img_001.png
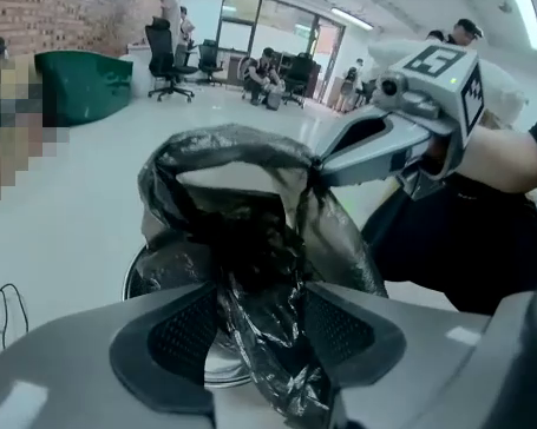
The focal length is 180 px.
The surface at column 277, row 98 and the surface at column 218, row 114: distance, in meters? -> Approx. 1.24 m.
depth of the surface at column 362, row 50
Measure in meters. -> Approx. 3.65 m.
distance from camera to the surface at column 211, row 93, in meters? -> Approx. 2.67 m.
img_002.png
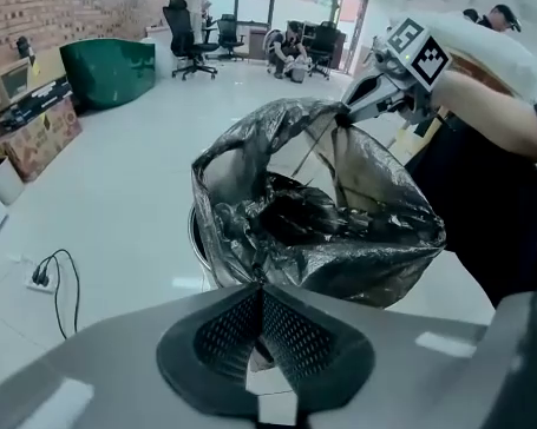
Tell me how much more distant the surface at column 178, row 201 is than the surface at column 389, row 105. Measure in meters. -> Approx. 0.45 m.
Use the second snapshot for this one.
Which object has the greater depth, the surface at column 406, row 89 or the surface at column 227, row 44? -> The surface at column 227, row 44.
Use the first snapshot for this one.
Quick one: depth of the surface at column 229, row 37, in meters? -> Approx. 3.20 m.
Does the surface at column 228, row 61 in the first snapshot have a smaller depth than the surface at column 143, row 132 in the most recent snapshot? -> No.
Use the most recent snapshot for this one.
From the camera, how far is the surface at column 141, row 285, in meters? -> Approx. 0.45 m.
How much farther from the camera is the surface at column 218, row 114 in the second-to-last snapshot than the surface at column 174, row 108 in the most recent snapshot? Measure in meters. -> 0.56 m.
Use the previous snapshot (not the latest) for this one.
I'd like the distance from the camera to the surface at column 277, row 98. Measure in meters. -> Approx. 2.50 m.
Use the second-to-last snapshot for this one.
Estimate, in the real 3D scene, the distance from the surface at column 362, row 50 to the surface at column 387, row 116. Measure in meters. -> Approx. 6.41 m.
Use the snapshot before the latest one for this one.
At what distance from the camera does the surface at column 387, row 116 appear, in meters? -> Approx. 0.14 m.
